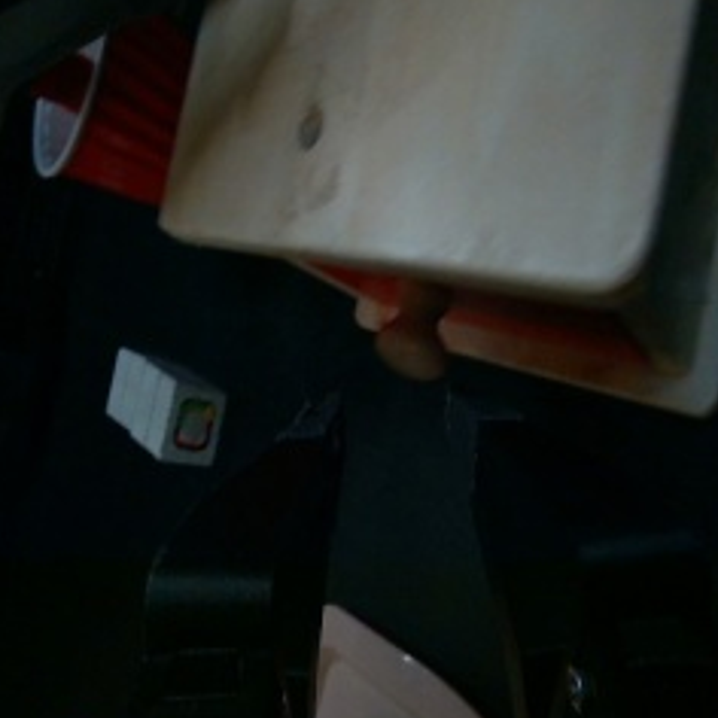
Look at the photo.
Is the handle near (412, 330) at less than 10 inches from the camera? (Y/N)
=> Y
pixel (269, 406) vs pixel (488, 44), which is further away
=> Pixel (269, 406)
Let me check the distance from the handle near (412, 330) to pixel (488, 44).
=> 2.9 inches
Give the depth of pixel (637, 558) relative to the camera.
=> 2.8 inches
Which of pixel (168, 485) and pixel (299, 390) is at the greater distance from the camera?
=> Pixel (168, 485)
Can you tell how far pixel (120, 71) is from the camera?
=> 10.4 inches
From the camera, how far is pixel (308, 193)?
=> 4.5 inches
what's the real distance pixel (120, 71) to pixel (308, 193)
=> 8.4 inches
